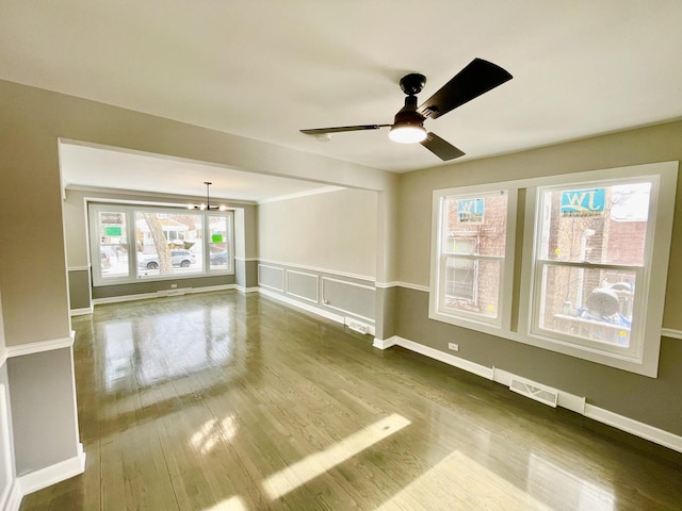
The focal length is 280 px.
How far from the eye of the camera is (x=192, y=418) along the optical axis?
97.8 inches

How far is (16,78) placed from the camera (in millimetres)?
1604

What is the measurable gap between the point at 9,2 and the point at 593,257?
13.1 ft

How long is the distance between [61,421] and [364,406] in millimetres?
2282

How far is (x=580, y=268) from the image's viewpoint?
2.62 m

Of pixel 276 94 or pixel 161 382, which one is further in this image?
pixel 161 382

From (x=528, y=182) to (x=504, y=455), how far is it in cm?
244

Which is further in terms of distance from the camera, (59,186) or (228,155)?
(228,155)

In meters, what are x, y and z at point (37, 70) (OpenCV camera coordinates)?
(-1.67, -1.02, 1.54)

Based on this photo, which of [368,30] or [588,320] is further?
[588,320]

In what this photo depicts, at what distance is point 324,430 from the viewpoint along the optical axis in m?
2.36

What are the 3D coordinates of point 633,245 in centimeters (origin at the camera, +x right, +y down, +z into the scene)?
(244, -8, 234)

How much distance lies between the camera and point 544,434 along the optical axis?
2316mm

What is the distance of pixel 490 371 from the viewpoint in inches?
124

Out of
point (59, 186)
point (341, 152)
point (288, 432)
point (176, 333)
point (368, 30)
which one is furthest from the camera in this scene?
point (176, 333)

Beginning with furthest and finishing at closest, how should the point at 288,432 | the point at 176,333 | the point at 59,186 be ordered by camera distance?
1. the point at 176,333
2. the point at 288,432
3. the point at 59,186

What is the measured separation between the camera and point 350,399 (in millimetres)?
2803

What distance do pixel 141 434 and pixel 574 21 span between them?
3.72 m

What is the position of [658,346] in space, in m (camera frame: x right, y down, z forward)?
(2.49, 0.72, 2.20)

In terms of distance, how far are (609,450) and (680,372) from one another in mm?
810

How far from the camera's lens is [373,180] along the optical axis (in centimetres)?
371

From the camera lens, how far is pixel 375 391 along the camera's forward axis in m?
2.96

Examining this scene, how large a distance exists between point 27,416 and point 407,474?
8.19ft
